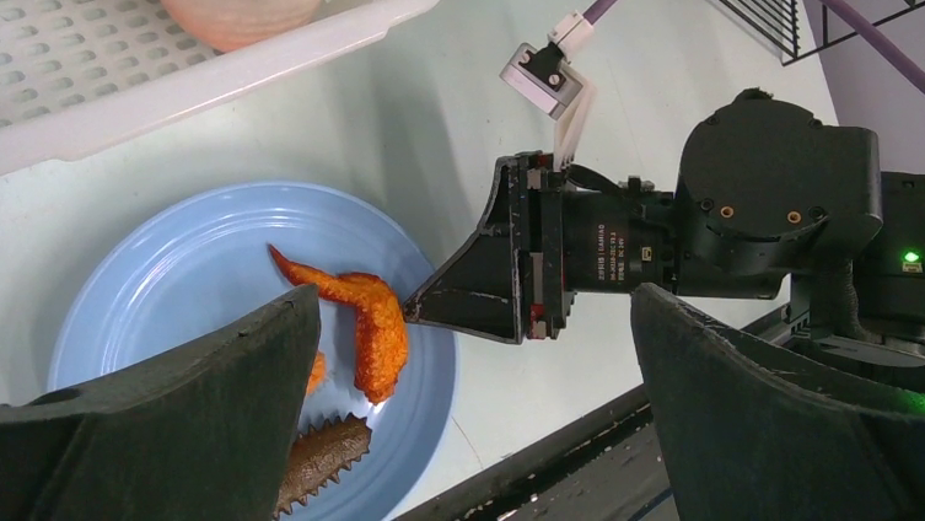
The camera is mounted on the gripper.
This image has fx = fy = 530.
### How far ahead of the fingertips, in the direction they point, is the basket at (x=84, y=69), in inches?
about 5.9in

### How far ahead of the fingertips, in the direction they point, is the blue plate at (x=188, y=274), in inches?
about 2.9in

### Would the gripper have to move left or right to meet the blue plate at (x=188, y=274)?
left

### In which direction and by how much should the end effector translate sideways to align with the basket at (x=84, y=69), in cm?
19.8cm to the left

